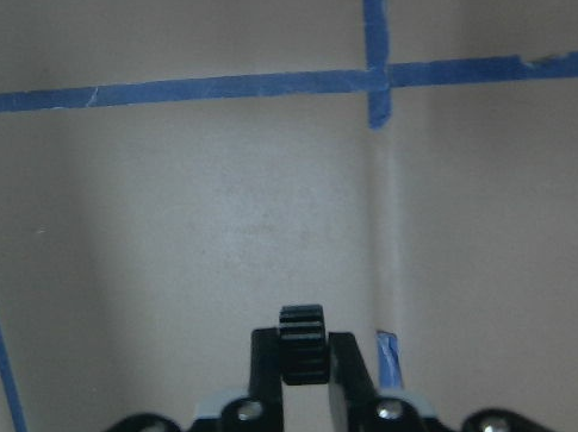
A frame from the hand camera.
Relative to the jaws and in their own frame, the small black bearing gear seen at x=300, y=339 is 0.2 centimetres left, 1.4 centimetres up and 1.5 centimetres back.
